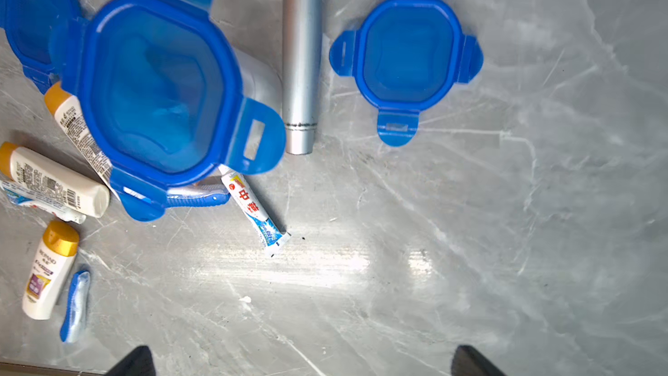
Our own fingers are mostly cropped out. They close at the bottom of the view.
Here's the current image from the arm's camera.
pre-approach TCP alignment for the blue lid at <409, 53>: 3 inches right / 3 inches up
